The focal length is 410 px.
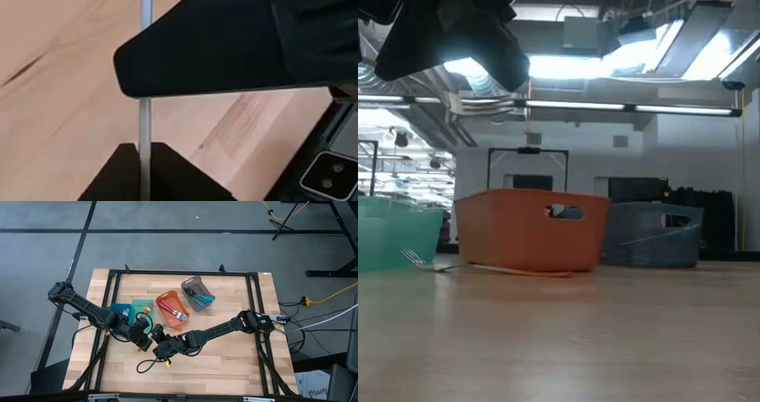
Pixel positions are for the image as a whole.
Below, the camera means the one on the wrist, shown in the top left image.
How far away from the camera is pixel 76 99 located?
25.9cm

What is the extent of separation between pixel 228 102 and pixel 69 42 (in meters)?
0.15

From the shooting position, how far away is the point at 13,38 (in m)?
0.23

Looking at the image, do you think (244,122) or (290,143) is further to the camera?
(290,143)

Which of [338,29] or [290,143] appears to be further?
[290,143]

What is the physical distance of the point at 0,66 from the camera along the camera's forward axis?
0.23 m

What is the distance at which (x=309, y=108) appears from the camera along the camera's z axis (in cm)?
41.0

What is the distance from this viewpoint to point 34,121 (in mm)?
242

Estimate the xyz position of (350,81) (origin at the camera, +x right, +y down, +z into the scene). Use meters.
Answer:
(0.034, -0.004, 0.091)

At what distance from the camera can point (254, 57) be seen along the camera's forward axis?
0.09m

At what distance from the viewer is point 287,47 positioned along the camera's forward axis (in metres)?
0.09

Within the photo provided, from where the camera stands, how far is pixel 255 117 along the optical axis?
1.199ft

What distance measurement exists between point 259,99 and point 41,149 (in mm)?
196

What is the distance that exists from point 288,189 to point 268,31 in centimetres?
32.1

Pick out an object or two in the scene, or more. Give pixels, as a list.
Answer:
- utensil (146, 7)

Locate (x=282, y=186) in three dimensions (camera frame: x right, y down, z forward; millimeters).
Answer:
(89, 76, 391)

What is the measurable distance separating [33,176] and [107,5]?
11.9 centimetres

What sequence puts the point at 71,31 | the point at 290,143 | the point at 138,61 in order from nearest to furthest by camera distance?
1. the point at 138,61
2. the point at 71,31
3. the point at 290,143
